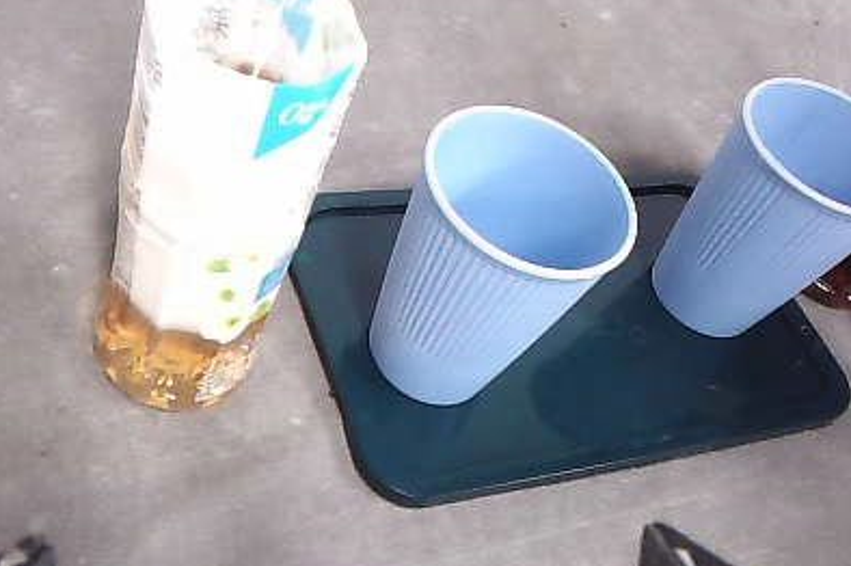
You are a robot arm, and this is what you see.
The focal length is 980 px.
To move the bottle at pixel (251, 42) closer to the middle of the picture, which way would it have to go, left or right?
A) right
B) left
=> A
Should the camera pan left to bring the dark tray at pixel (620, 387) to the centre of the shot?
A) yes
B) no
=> B
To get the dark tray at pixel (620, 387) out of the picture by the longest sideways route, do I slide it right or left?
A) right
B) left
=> B
